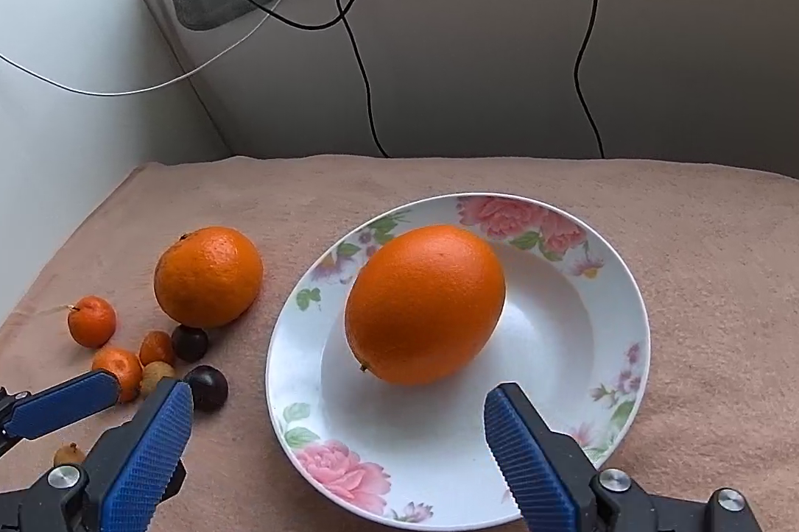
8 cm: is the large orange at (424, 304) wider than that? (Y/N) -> N
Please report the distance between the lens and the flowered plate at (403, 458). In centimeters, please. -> 18.0
